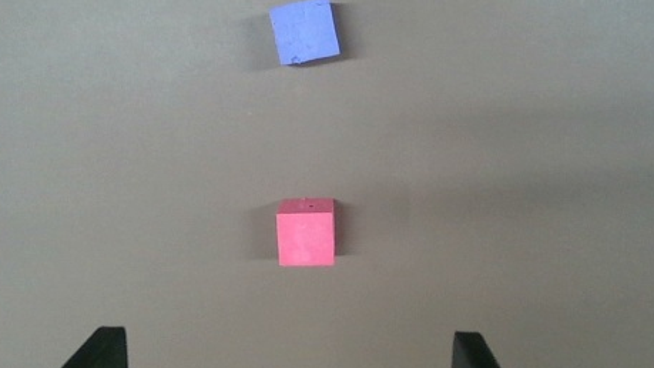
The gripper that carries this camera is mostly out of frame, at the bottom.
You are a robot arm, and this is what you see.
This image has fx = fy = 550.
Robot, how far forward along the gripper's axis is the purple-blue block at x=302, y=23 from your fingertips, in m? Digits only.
0.406
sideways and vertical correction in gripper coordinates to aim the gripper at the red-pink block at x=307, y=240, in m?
left: 0.010 and down: 0.067
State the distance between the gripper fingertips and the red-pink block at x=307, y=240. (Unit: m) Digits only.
0.430
